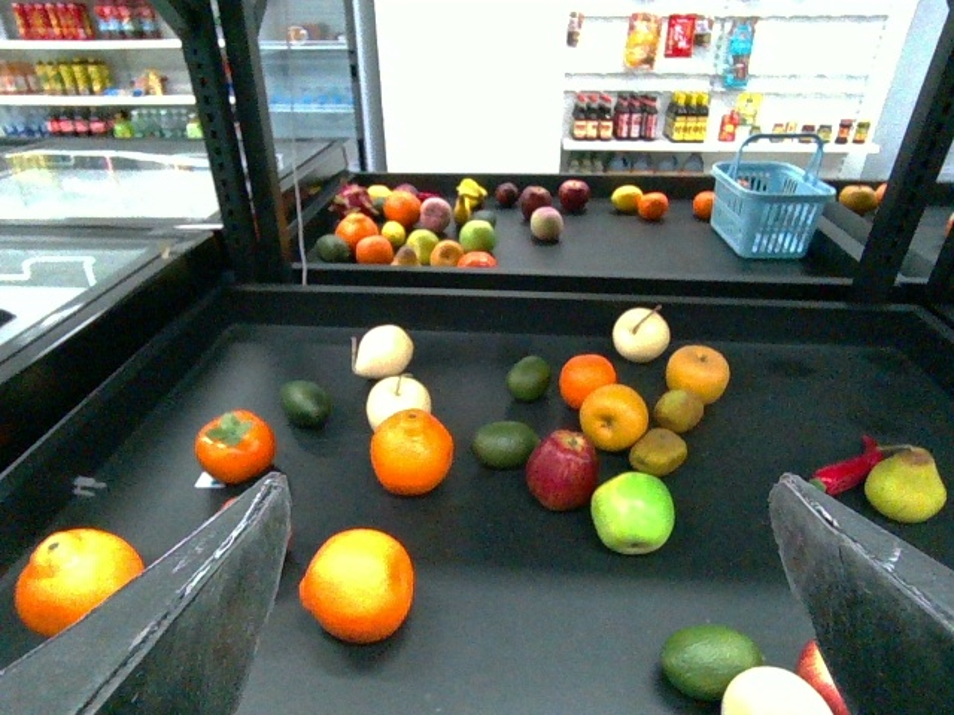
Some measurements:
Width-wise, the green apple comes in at 8.4 cm.
